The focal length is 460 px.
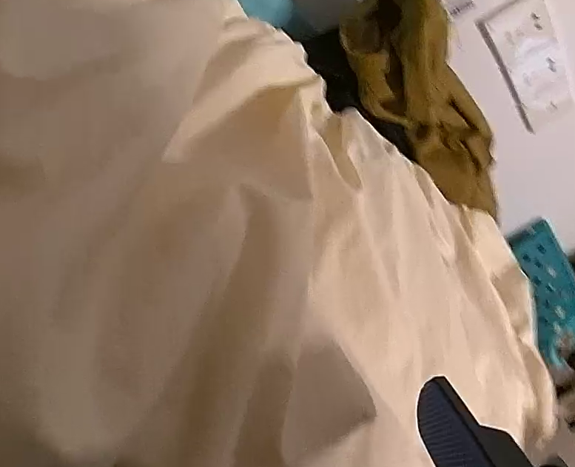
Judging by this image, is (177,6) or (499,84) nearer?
(177,6)

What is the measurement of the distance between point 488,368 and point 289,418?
19.6 cm

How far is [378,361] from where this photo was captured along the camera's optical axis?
14.9 cm

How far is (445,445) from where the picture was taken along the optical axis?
0.093 meters

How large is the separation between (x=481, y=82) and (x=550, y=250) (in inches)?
20.97

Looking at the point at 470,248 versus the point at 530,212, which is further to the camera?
the point at 530,212

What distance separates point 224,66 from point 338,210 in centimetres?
6.6

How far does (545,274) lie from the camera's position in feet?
2.829

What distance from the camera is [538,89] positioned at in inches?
21.03

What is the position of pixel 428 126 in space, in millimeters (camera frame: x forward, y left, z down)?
(393, -129, -98)

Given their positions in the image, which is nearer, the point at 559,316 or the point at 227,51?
the point at 227,51

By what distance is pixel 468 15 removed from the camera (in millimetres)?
419

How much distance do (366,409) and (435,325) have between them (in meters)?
0.091

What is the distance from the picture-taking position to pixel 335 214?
164 millimetres

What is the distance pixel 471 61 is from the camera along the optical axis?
18.73 inches

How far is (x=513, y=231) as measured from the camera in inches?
35.39

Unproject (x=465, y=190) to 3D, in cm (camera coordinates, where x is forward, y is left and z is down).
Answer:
(42.2, -17.5, -4.3)
